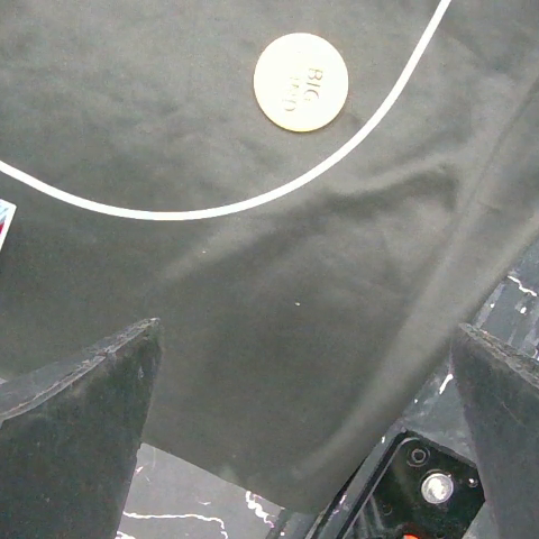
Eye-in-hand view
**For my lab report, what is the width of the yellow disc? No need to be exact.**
The yellow disc measures 50 millimetres across.

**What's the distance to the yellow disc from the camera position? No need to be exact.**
From the viewpoint of this photo, the yellow disc is 260 millimetres away.

